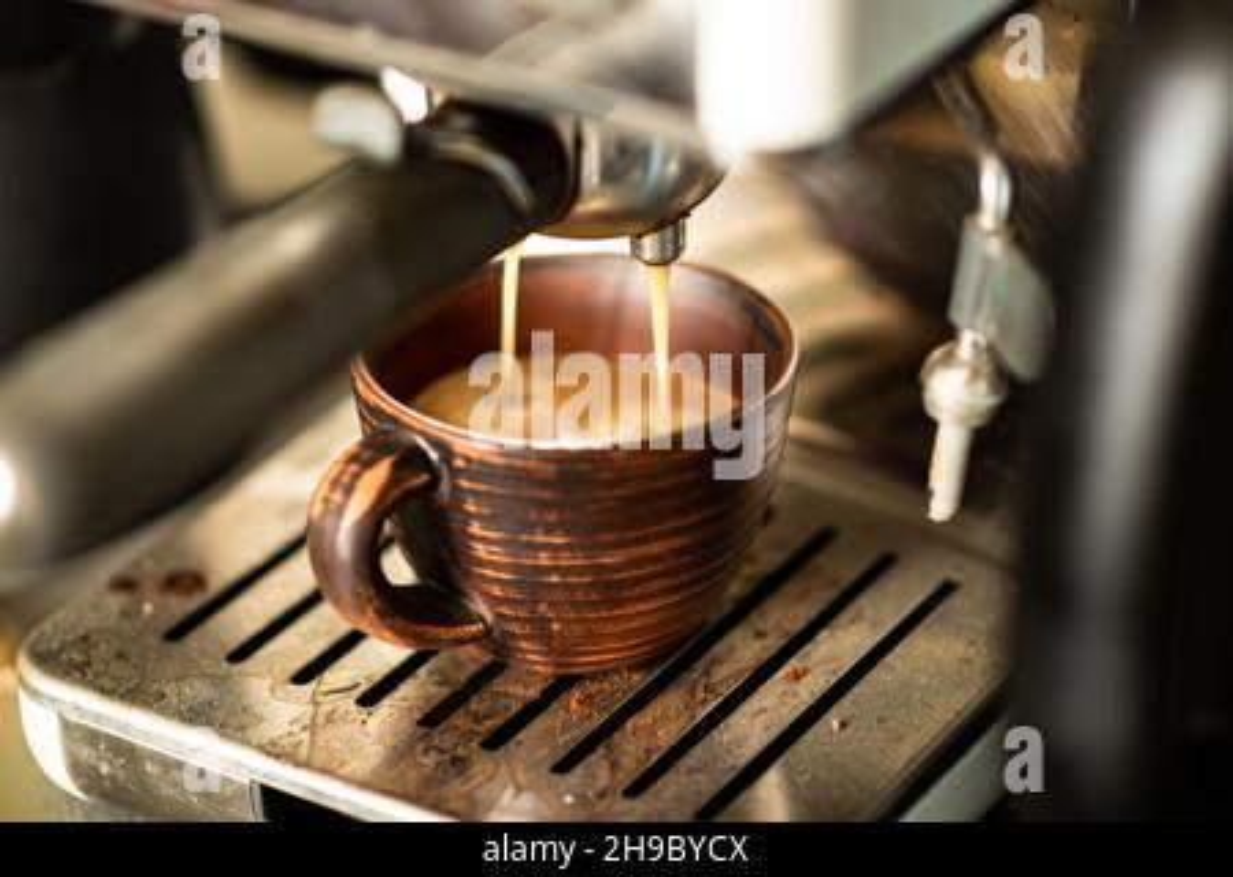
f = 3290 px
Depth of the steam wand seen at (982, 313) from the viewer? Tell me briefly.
Approximately 62.4 centimetres.
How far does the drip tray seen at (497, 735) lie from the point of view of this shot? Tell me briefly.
About 65.2 centimetres.
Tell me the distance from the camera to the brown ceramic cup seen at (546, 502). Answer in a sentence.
The depth is 62.7 centimetres.
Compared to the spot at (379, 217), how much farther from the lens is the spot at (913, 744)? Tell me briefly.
12.8 centimetres farther.
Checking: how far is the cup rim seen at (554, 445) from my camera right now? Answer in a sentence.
Its depth is about 62.2 centimetres.
